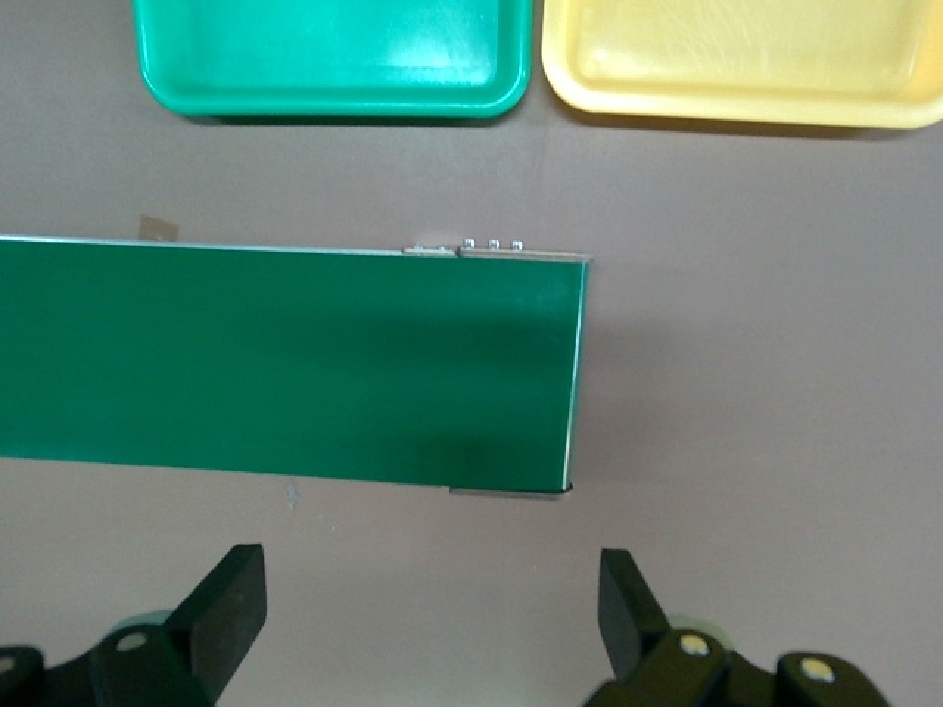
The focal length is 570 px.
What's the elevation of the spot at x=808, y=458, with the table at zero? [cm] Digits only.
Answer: 0.0
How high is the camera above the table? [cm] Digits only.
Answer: 41.3
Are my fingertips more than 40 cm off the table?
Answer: No.
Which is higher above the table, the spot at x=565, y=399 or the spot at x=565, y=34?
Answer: spot at x=565, y=399
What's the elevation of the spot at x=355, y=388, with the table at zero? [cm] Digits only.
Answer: 7.0
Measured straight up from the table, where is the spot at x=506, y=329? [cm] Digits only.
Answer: 6.8
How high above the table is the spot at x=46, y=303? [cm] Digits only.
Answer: 7.1
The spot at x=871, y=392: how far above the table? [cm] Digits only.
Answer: 0.0
